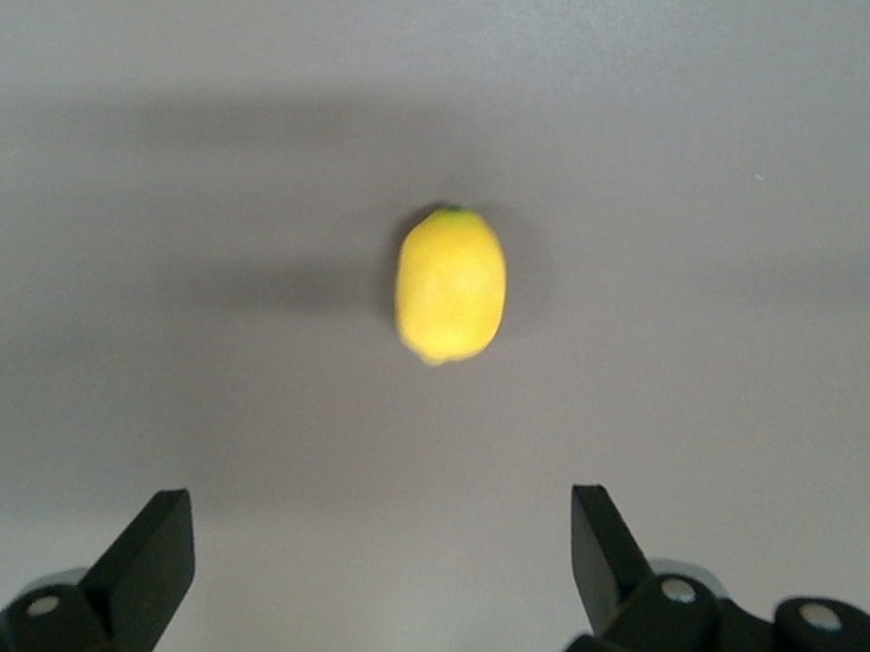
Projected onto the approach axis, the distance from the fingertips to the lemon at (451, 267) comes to 19 centimeters.
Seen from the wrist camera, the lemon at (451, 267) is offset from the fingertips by 3 centimeters to the right.
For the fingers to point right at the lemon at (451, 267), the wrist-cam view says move up.
